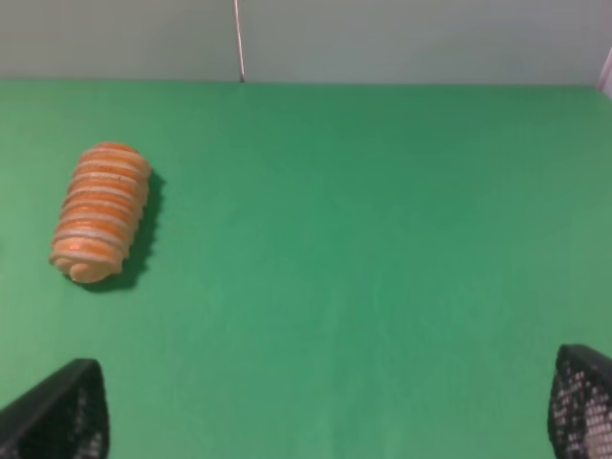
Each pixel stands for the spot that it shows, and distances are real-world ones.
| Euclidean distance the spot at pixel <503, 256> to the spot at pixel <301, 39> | 32.7cm. |
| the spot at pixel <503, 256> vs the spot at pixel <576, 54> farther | The spot at pixel <576, 54>. |
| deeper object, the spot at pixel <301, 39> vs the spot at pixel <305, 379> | The spot at pixel <301, 39>. |
